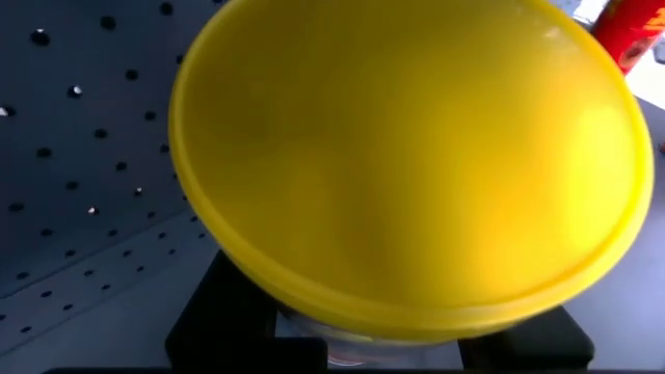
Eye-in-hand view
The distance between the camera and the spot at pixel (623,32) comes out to 0.360 m.
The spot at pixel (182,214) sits 0.267 m from the camera.
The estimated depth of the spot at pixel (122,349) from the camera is 0.238 m.
